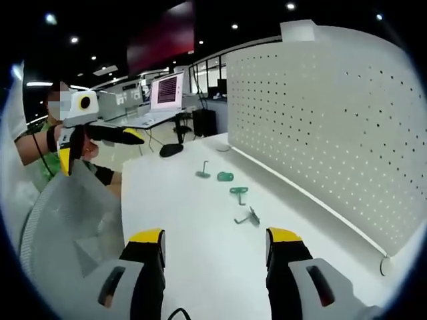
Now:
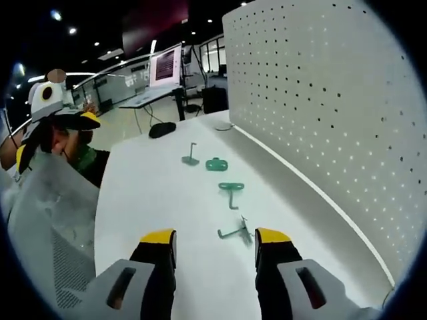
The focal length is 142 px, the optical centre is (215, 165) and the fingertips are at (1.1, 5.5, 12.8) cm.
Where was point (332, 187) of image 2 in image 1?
[325, 194]
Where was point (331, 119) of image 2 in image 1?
[321, 145]
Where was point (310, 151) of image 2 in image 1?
[301, 167]
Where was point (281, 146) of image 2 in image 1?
[278, 164]
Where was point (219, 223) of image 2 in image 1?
[233, 214]
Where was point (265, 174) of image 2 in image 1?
[263, 182]
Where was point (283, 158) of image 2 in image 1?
[278, 172]
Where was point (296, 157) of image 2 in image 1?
[291, 173]
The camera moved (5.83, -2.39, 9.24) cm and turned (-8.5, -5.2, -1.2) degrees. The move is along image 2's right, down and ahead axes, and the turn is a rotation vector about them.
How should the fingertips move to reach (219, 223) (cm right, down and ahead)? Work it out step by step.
In image 1: (233, 214)
Lens distortion: small
With the camera's turn undone = (233, 214) rotated by (8.5, 5.2, 1.2) degrees = (245, 192)
Shift in y = 192 - 223 = -31 px
Pixels from centre = 192 - 165 = 27 px
Depth = (focal length * move down - pixels from centre * move ahead) / shift = (142 * (-2.39) - 27 * 9.24) / (-31) = (-339.38 - 249.48) / (-31) = -588.86 / (-31) = 19.0 cm
Right of the camera: about 0.5 cm
Down from the camera: about 8.3 cm
Offset = (right, down, depth) - fingertips = (0.5, 8.3, 19.0) - (1.1, 5.5, 12.8) = (-0.6, 2.8, 6.2) cm
Between the fingers? no
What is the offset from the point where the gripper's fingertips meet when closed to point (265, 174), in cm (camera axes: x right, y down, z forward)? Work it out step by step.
In image 1: (263, 182)
Lens distortion: too large to triangulate
Depth by eye: about 27.0 cm
Right of the camera: about 10.0 cm
Down from the camera: about 1.9 cm
Offset = (right, down, depth) - fingertips = (10.0, 1.9, 27.0) - (1.1, 5.5, 12.8) = (8.9, -3.6, 14.2) cm
Between the fingers? no
